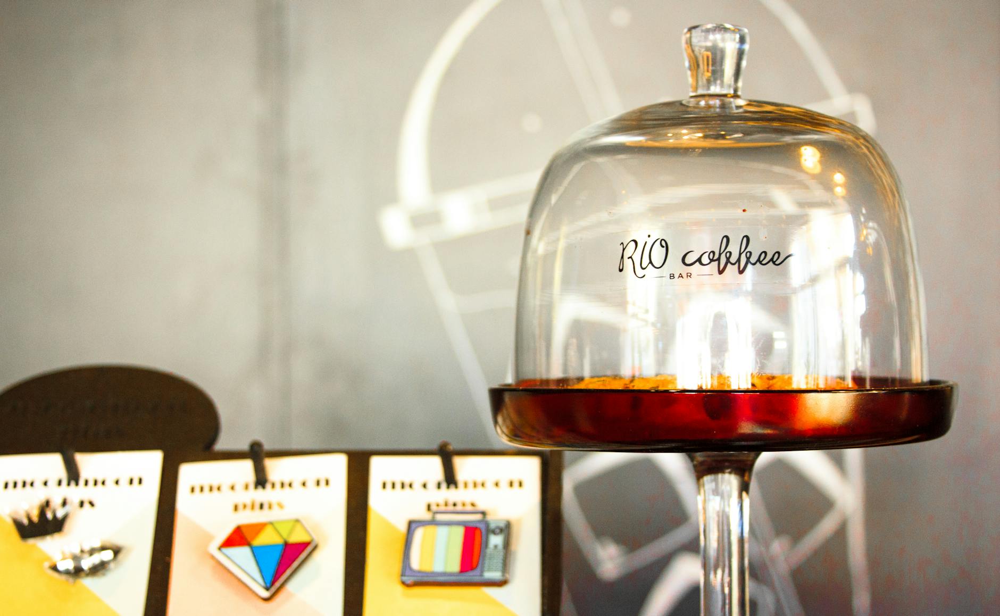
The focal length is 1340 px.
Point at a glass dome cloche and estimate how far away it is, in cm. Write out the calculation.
Location: (720, 280)
Edge pixels: (520, 284), (916, 280)
Span in the image = √((916 - 520)² + (284 - 280)²) = 396 px
True span ≈ 14.6 cm
Distance from the camera = focal length × true span / span in the image = 1340 × 14.6 / 396 = 49.4 cm
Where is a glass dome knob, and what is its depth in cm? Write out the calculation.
Location: (715, 59)
Edge pixels: (714, 24), (716, 95)
Span in the image = √((716 - 714)² + (95 - 24)²) = 71 px
True span ≈ 2.8 cm
Distance from the camera = focal length × true span / span in the image = 1340 × 2.8 / 71 = 52.8 cm
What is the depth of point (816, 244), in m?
0.486
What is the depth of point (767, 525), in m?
0.716
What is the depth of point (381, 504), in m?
0.576
